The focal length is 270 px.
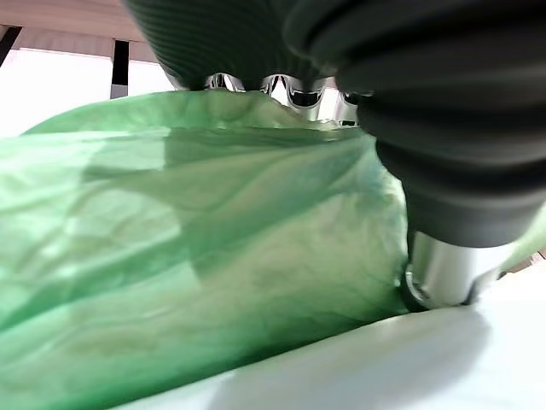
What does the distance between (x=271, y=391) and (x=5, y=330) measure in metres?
0.069

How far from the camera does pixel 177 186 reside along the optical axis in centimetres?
9.3

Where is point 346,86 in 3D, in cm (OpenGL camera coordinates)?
(1.5, 3.0, -6.0)

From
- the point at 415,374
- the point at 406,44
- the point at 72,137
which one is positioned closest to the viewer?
the point at 406,44

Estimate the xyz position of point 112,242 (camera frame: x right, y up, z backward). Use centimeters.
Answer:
(-5.1, -0.7, -8.2)

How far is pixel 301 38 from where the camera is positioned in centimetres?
5.4

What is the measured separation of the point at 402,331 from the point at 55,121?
0.134 metres

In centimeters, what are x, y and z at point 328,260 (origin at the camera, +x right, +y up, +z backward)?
(1.7, -1.4, -9.2)

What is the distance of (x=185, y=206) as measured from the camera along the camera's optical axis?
91 millimetres

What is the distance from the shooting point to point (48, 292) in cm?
7.4

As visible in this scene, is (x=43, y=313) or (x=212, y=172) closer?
(x=43, y=313)

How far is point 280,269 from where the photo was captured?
8.9 cm

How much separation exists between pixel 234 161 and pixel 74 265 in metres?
0.060

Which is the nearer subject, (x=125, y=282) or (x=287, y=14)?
(x=287, y=14)

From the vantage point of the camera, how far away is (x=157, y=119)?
9.9 cm

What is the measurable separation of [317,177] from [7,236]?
9.9 cm

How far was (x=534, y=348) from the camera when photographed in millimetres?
76

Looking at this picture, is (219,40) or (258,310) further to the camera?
(258,310)

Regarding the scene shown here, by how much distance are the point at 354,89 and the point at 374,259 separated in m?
0.058

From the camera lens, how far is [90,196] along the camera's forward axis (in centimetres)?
8.6

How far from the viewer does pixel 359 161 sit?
10.8 centimetres

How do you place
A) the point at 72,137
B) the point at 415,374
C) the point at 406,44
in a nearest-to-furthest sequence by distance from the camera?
the point at 406,44, the point at 415,374, the point at 72,137
